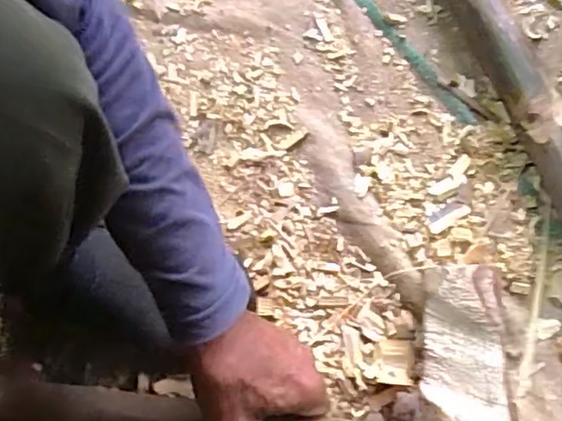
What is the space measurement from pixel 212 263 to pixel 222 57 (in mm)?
305

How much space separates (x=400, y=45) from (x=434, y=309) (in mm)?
285

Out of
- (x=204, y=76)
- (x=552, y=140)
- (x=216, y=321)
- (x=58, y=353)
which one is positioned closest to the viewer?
(x=216, y=321)

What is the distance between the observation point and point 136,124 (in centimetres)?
36.0

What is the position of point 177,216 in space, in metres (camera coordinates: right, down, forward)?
(-0.064, 0.003, 0.386)

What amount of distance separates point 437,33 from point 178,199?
38.1cm

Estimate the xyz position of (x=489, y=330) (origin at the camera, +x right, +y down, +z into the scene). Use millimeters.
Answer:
(177, 102, 491)

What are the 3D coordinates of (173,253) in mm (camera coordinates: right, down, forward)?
(-65, 26, 382)

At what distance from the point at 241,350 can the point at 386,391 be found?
17.9 centimetres

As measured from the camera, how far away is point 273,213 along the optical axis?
0.59 meters

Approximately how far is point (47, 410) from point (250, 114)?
312 millimetres

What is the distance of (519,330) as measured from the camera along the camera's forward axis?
0.54 m

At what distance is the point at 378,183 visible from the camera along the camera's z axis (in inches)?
23.11

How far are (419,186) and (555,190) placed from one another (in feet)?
0.43

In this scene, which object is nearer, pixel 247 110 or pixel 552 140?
pixel 552 140

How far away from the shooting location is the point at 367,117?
605 millimetres

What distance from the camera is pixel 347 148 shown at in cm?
59.8

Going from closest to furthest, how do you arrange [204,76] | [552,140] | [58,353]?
[552,140] < [58,353] < [204,76]

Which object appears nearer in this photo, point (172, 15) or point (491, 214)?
point (491, 214)

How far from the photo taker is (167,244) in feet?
1.25

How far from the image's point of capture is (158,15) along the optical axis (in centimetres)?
65.3

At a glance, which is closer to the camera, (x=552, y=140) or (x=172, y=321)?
(x=172, y=321)

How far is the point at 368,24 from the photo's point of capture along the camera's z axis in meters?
0.62
